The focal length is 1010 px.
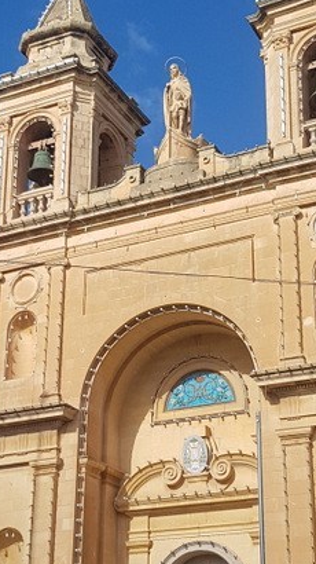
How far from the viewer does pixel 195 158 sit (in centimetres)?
2194

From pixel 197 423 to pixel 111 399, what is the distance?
74.8 inches

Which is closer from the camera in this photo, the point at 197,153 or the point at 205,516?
the point at 205,516

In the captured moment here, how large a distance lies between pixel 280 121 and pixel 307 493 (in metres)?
7.51

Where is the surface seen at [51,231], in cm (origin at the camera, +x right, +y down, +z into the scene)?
(-228, -107, 2176)

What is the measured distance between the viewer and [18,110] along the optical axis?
23.8 metres

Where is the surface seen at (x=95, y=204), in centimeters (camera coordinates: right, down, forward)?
(-133, -165, 2166)

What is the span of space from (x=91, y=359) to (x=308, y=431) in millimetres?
5041

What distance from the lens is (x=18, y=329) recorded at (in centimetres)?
2164

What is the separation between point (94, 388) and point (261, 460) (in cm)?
422

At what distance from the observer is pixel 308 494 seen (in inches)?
650

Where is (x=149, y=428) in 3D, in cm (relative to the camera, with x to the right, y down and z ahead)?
(-18, 300, 2055)

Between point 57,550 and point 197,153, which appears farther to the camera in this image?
point 197,153

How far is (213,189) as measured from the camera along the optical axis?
2007 centimetres

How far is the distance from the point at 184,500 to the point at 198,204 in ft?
19.2

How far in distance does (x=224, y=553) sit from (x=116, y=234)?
22.5ft

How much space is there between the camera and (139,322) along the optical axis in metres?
20.0

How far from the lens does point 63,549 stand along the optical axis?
725 inches

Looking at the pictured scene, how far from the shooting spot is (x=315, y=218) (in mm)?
18767

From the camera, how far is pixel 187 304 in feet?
63.9
